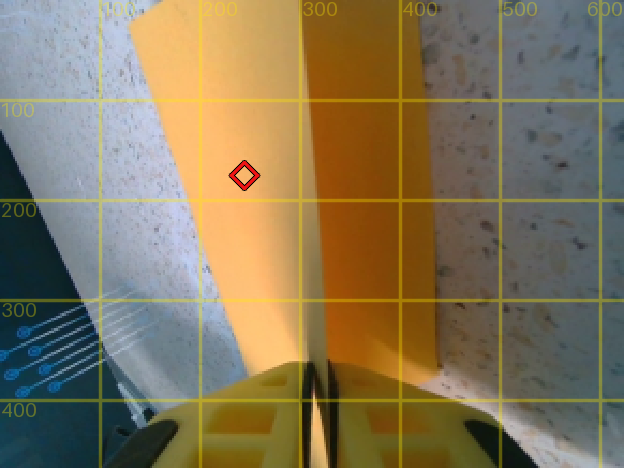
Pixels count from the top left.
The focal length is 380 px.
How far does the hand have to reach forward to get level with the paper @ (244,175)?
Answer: 39 millimeters
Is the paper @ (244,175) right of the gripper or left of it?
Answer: left
